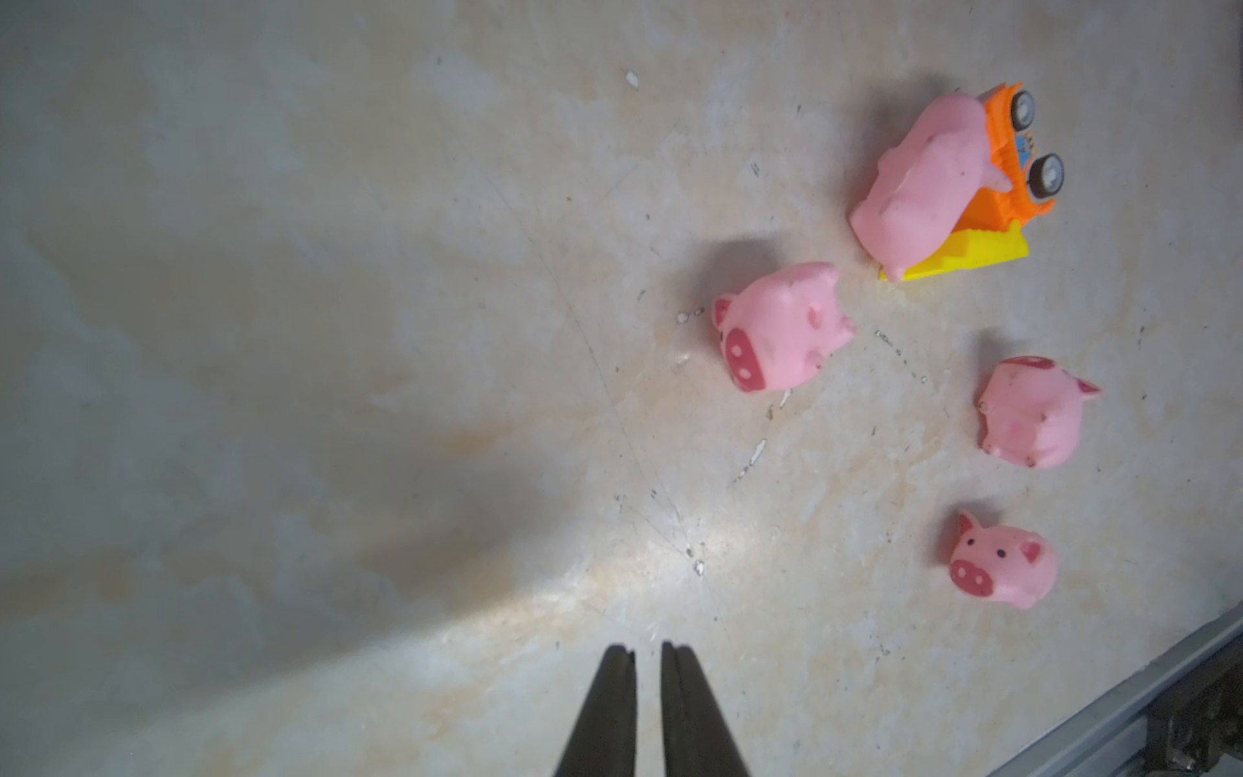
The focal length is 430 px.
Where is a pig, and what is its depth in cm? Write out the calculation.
Position in the image: (783, 325)
Endpoints: (765, 276), (807, 380)
Span in the image = sqrt((807 - 765)^2 + (380 - 276)^2) = 112 px
True span: about 2.9 cm
Distance from the camera = focal length * true span / span in the image = 430 * 2.9 / 112 = 11.1 cm
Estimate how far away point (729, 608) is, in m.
0.15
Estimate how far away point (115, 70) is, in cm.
8.5
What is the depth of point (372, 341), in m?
0.11
